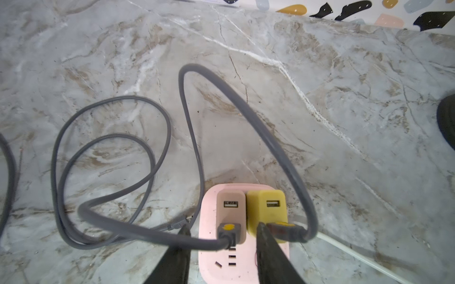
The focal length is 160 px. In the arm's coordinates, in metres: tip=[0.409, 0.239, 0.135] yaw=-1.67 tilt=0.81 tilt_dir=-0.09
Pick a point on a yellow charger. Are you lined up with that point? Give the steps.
Yellow charger: pixel (266, 209)
Spot straight below the gripper: (225, 227)
Error right in the picture ≈ 0.035 m
Error up in the picture ≈ 0.012 m
Picture right, in the arm's axes = (cos(yaw), sin(yaw)) = (cos(-1.67), sin(-1.67)) = (-0.099, -0.995)
Picture up, in the arm's axes = (-sin(yaw), cos(yaw)) = (0.995, -0.099)
Move = error right × picture right + error up × picture up = 0.035 × (-0.099, -0.995) + 0.012 × (0.995, -0.099) = (0.008, -0.036) m
Target = tip + move = (0.409, 0.239) + (0.008, -0.036) = (0.417, 0.203) m
Length of the move = √(0.008² + (-0.036)²) = 0.037 m
Lined up (within 0.02 m)? 0.037 ≥ 0.02, so no
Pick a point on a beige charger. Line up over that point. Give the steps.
Beige charger: pixel (231, 205)
Spot straight below the gripper: (225, 227)
Error right in the picture ≈ 0.005 m
Error up in the picture ≈ 0.014 m
Picture right, in the arm's axes = (cos(yaw), sin(yaw)) = (cos(-1.67), sin(-1.67)) = (-0.099, -0.995)
Picture up, in the arm's axes = (-sin(yaw), cos(yaw)) = (0.995, -0.099)
Move = error right × picture right + error up × picture up = 0.005 × (-0.099, -0.995) + 0.014 × (0.995, -0.099) = (0.013, -0.006) m
Target = tip + move = (0.409, 0.239) + (0.013, -0.006) = (0.422, 0.233) m
Length of the move = √(0.013² + (-0.006)²) = 0.014 m
Lined up to begin with (within 0.02 m)? 0.014 < 0.02, so yes
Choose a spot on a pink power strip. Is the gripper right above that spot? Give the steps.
Pink power strip: pixel (221, 268)
Spot straight below the gripper: (225, 227)
Error right in the picture ≈ -0.003 m
Error up in the picture ≈ -0.043 m
Picture right, in the arm's axes = (cos(yaw), sin(yaw)) = (cos(-1.67), sin(-1.67)) = (-0.099, -0.995)
Picture up, in the arm's axes = (-sin(yaw), cos(yaw)) = (0.995, -0.099)
Move = error right × picture right + error up × picture up = -0.003 × (-0.099, -0.995) + (-0.043) × (0.995, -0.099) = (-0.042, 0.007) m
Target = tip + move = (0.409, 0.239) + (-0.042, 0.007) = (0.367, 0.246) m
Length of the move = √((-0.042)² + 0.007²) = 0.043 m
Lined up (within 0.02 m)? 0.043 ≥ 0.02, so no
